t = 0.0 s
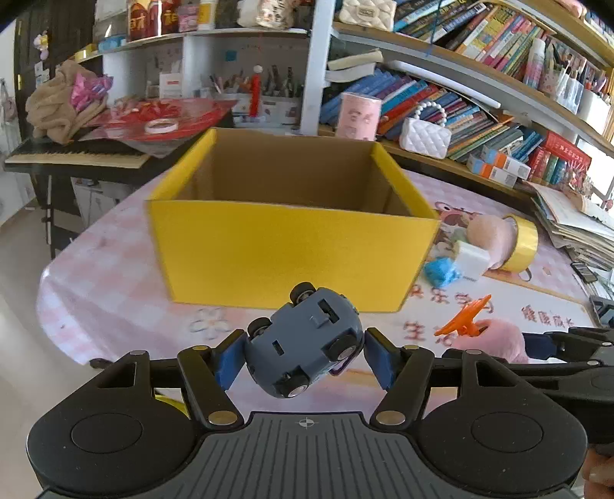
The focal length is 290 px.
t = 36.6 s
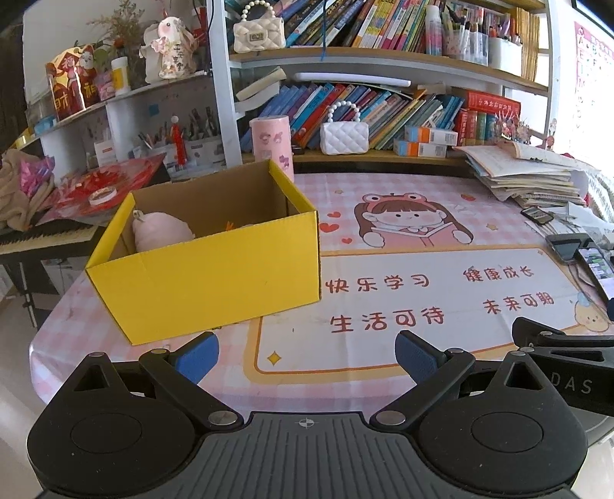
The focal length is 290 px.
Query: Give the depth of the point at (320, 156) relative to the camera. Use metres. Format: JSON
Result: {"estimate_m": 0.71}
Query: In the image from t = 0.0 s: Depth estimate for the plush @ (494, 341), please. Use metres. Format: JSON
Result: {"estimate_m": 0.16}
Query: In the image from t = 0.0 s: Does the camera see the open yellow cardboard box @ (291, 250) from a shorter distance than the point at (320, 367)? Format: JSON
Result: {"estimate": false}
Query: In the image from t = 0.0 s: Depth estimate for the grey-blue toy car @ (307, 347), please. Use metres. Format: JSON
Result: {"estimate_m": 0.13}
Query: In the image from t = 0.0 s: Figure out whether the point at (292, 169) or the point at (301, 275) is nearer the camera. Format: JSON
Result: {"estimate": "point at (301, 275)"}
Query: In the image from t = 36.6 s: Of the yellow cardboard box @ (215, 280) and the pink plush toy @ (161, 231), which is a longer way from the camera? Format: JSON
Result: {"estimate": "pink plush toy"}
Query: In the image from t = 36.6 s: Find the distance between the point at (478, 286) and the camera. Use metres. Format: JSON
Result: {"estimate_m": 0.35}
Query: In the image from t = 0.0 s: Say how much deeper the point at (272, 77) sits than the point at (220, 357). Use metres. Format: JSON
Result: {"estimate_m": 0.66}
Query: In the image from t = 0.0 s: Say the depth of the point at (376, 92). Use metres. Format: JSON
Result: {"estimate_m": 0.63}
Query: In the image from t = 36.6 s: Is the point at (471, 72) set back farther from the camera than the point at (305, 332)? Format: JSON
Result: {"estimate": true}
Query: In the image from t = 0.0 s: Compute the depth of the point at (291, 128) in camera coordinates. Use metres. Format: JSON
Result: {"estimate_m": 0.78}
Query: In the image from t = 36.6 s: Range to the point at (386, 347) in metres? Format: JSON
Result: {"estimate_m": 0.28}
